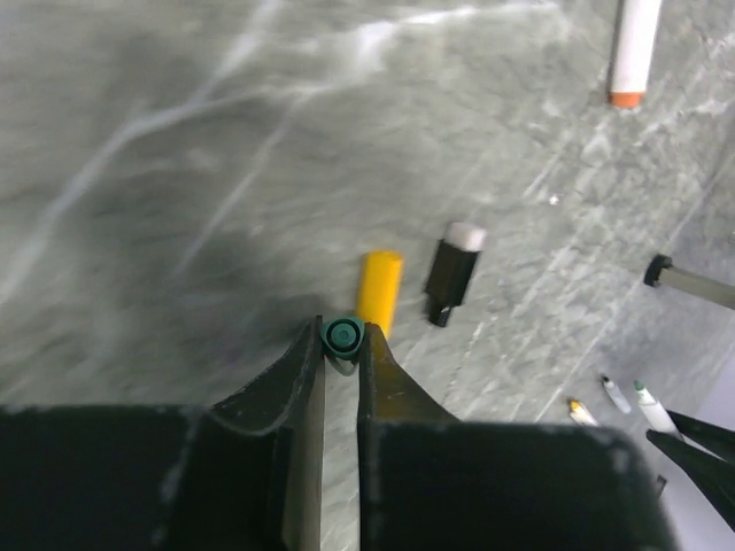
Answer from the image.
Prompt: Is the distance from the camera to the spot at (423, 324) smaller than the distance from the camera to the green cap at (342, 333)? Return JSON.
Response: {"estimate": false}

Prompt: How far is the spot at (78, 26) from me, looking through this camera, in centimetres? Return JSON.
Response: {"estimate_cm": 8.7}

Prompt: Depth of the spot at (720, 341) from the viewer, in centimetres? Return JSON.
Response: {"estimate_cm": 52.6}

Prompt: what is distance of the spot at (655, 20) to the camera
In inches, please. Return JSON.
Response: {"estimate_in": 7.0}

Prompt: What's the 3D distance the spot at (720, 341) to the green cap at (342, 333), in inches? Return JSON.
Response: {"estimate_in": 23.0}

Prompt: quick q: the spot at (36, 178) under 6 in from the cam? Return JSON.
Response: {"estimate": true}

